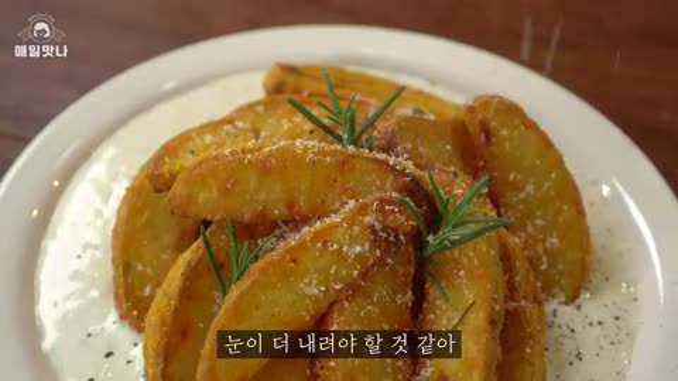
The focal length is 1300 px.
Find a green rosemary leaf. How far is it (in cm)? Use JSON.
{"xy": [468, 199], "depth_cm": 45.7}
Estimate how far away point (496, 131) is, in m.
0.517
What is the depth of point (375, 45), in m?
0.671
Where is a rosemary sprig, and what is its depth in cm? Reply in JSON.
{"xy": [451, 227], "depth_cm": 45.2}
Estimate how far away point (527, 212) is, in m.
0.519
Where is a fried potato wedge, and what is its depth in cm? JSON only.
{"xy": [287, 181], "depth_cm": 45.9}
